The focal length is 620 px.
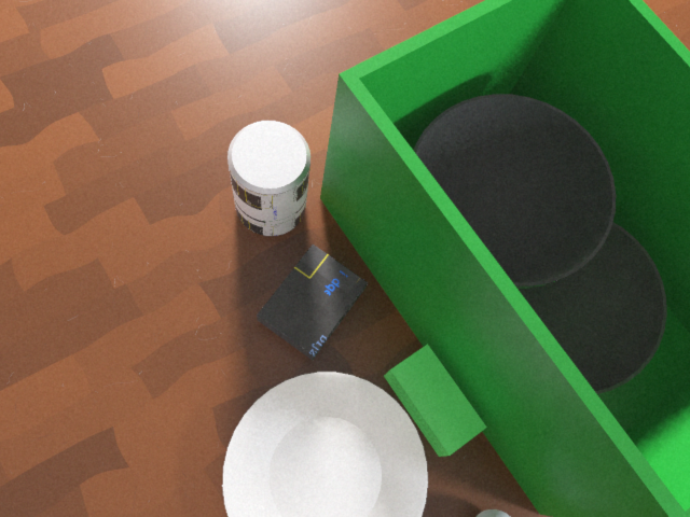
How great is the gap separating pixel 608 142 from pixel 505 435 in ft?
0.995

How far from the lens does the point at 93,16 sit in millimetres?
707

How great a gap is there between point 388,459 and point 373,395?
0.060 m

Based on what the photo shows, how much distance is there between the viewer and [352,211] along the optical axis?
593 mm

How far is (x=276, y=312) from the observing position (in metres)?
0.591

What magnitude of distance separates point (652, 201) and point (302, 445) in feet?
1.346

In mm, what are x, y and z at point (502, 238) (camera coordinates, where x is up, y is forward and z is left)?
(19, 605, -155)

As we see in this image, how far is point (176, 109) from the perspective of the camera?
0.679m

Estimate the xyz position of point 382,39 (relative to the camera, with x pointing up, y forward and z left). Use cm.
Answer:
(26.2, 73.8, -4.4)

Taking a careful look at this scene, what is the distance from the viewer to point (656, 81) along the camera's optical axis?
525mm

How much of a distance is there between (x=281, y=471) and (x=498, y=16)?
0.438m

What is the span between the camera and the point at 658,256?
632mm

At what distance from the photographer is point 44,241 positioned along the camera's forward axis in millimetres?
616

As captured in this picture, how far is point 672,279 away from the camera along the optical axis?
2.071ft

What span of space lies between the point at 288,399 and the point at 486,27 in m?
0.371

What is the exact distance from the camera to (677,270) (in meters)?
0.618

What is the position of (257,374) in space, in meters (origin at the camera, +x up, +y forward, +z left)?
(-0.112, 0.594, 0.085)
